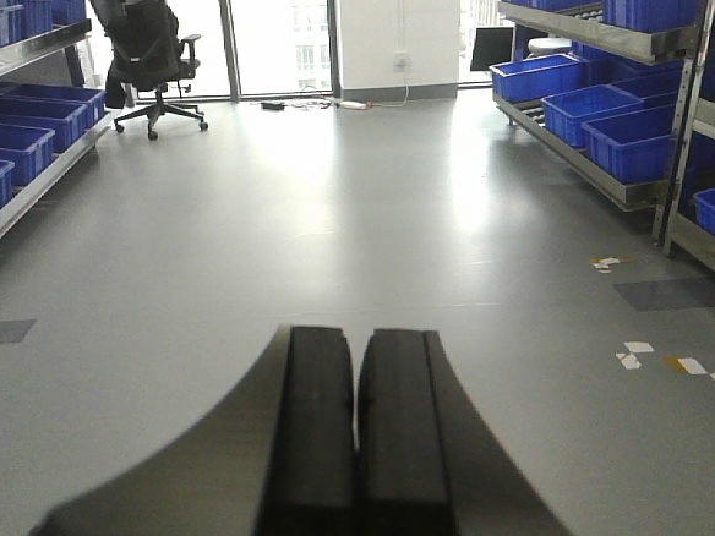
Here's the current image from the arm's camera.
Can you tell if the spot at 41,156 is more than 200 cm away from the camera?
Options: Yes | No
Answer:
Yes
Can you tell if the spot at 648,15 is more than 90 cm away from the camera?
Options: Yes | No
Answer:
Yes
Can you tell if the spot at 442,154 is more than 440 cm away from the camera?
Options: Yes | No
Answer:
No
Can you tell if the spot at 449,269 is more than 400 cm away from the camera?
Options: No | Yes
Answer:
No
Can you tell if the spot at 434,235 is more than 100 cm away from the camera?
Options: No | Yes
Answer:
Yes
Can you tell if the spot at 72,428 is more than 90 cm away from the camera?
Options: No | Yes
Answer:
Yes
